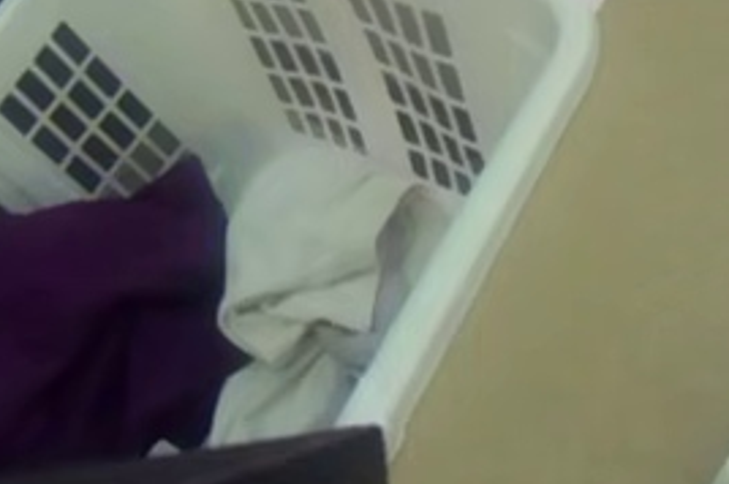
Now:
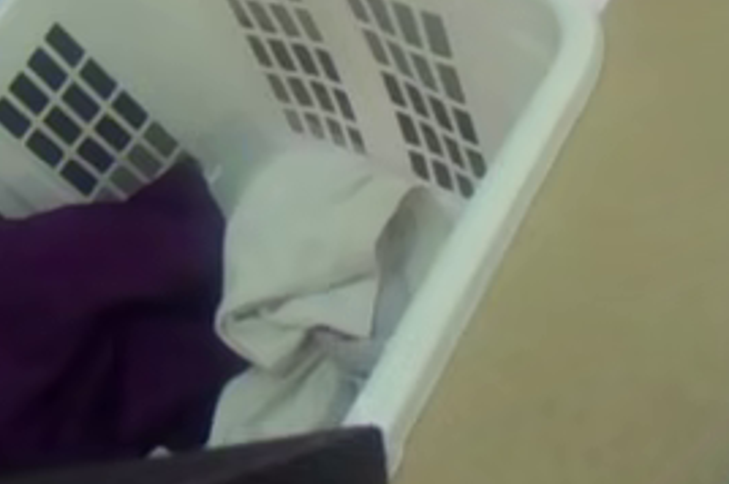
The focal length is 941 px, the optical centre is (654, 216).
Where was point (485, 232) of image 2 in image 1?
[482, 227]
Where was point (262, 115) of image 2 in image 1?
[264, 115]
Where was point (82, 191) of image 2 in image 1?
[87, 188]
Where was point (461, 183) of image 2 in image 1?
[458, 180]
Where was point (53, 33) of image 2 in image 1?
[59, 32]
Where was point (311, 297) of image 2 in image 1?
[312, 292]
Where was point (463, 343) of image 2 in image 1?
[464, 329]
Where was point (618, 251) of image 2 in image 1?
[614, 240]
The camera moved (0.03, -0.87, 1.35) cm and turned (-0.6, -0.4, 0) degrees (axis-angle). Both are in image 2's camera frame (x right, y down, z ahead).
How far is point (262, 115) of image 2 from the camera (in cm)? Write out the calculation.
Same point in image 1: (264, 115)
Lens distortion: too large to triangulate
Depth by eye ≈ 67.0 cm
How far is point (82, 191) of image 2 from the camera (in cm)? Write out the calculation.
Same point in image 1: (87, 188)
Lens distortion: too large to triangulate
Depth by eye ≈ 59.2 cm
